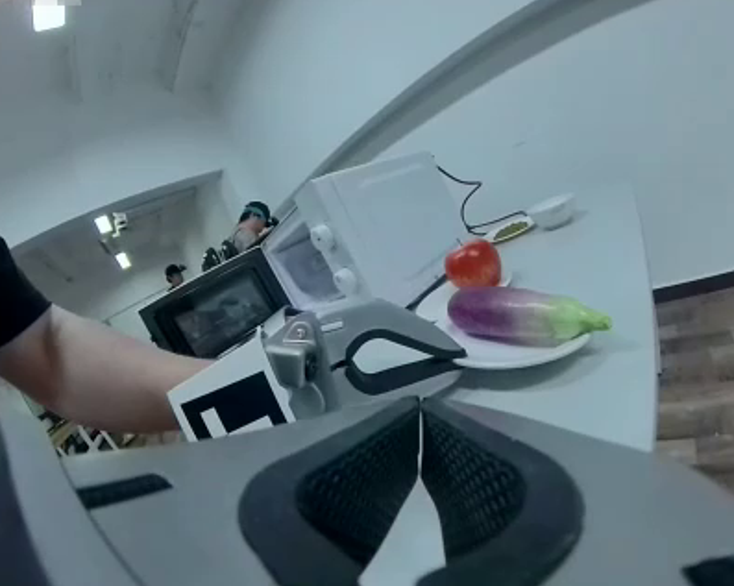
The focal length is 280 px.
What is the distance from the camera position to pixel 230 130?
2.516 meters

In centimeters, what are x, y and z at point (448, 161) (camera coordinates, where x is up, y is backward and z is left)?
(71.1, -136.1, -42.3)

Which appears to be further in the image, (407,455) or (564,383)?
(564,383)

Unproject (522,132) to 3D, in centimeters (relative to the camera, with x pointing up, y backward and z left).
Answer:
(74.0, -102.2, -69.1)

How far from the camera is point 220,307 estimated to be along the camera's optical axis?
719 mm

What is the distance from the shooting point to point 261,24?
5.215 ft

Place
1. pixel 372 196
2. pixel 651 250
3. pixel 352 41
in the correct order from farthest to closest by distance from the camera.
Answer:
pixel 352 41 > pixel 651 250 > pixel 372 196

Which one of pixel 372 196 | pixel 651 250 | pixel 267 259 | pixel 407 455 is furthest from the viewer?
pixel 651 250

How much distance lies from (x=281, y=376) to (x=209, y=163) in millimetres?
3069

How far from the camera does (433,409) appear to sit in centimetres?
10.3

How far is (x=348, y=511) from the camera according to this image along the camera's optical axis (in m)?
0.075

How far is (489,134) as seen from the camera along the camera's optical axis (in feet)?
3.716

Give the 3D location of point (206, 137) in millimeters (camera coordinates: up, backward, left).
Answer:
(1496, -2478, 1686)

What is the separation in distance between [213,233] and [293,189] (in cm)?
194.4

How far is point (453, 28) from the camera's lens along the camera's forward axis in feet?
2.871

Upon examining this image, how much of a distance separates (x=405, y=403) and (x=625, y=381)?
0.150 metres

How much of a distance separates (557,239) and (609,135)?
0.939 m

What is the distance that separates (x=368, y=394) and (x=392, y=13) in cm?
165.5

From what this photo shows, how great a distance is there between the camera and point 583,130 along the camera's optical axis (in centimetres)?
83.5

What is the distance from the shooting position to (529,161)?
1.069 meters

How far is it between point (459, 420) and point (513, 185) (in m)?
1.408

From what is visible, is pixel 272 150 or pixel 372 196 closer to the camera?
pixel 372 196

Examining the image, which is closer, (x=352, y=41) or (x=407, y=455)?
(x=407, y=455)
